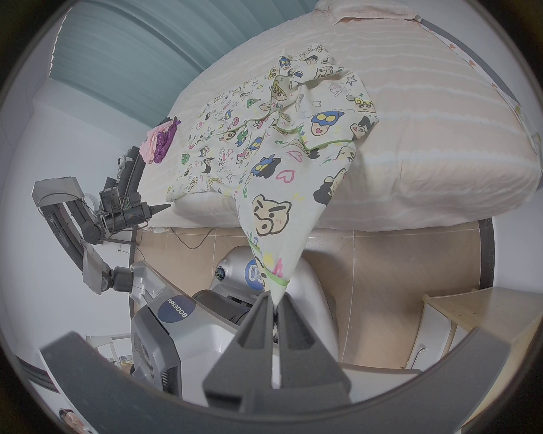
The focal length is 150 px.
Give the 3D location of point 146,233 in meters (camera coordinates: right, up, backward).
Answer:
(-1.816, -0.237, -1.728)

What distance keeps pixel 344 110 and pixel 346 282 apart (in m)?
0.557

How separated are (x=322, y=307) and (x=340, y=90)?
0.500 metres

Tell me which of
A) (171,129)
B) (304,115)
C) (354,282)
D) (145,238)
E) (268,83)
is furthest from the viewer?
(145,238)

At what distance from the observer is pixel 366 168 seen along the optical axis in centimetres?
18.5

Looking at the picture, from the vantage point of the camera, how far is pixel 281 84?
0.251 metres

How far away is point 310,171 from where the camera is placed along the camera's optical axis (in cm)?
14.3

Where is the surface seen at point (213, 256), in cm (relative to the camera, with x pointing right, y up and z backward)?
(-37.8, -26.0, -90.3)

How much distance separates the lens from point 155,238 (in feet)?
4.908

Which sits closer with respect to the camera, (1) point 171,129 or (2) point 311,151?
(2) point 311,151

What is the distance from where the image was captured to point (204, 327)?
0.593 ft

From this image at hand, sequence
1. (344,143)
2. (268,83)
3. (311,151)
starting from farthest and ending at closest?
(268,83) → (311,151) → (344,143)

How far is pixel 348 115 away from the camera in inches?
6.90

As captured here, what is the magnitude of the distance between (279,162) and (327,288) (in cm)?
55.5

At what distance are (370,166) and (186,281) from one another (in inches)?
50.82

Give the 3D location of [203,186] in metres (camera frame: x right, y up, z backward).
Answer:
(-0.175, 0.079, -0.355)

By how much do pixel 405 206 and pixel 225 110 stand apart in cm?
55.3

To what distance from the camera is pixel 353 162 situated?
193 mm

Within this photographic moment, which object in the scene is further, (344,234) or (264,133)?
(344,234)

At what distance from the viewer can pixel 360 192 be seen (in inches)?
8.26

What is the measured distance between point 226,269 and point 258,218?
418 mm

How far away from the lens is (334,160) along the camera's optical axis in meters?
0.141

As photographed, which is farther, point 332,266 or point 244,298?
point 332,266
